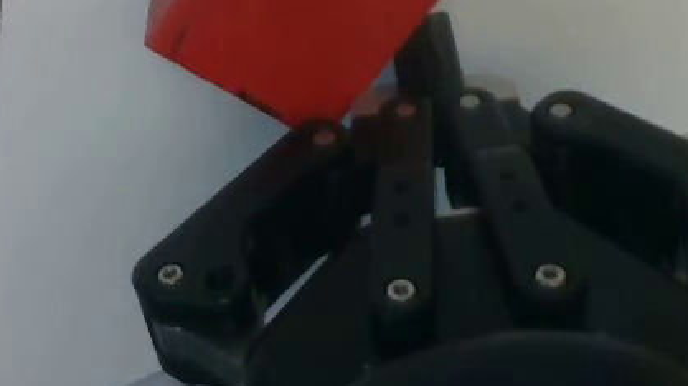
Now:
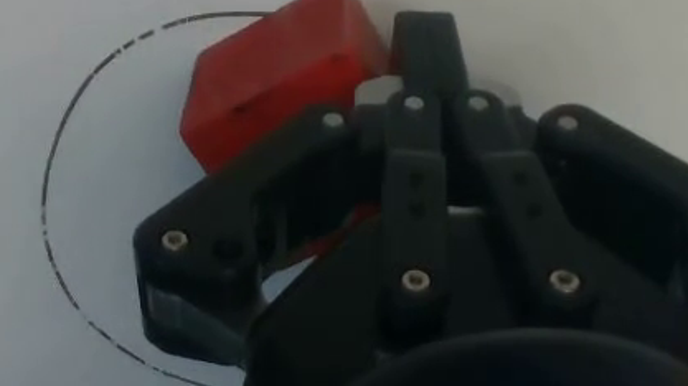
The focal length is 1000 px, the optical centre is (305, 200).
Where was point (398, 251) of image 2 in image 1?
moved
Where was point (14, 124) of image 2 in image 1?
out of view
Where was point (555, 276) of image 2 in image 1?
moved
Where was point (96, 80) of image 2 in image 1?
out of view
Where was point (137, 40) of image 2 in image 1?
out of view
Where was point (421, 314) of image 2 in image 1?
moved
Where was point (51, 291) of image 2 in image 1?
out of view
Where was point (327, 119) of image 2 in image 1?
moved
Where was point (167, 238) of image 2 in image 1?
moved
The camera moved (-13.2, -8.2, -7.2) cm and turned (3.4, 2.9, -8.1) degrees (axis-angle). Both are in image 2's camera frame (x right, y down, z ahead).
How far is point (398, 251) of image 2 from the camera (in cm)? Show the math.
In image 1: it moved, so can't triangulate
Estimated depth ≈ 14.5 cm
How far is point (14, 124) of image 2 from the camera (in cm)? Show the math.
In image 1: out of view, so can't triangulate
Estimated depth ≈ 30.0 cm
